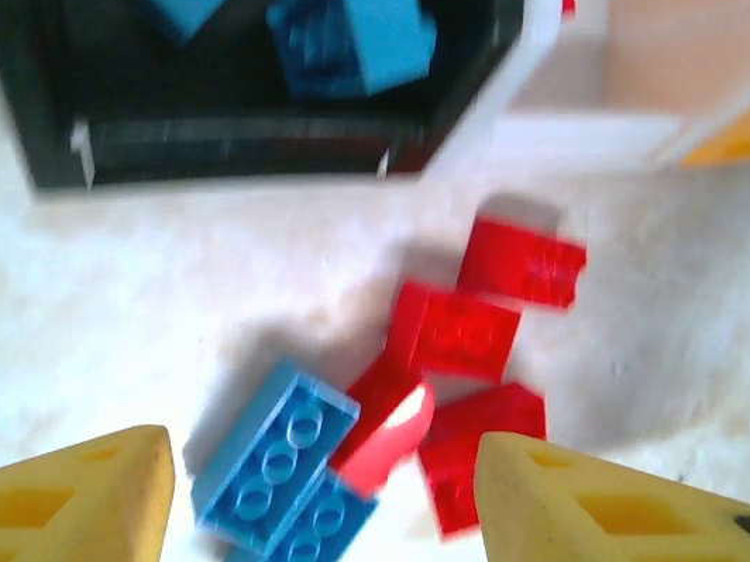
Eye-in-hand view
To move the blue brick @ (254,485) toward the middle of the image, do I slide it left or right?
right
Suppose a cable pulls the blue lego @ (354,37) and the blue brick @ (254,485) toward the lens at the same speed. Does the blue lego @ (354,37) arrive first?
yes
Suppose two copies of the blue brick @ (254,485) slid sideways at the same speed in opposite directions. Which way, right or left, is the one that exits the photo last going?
right
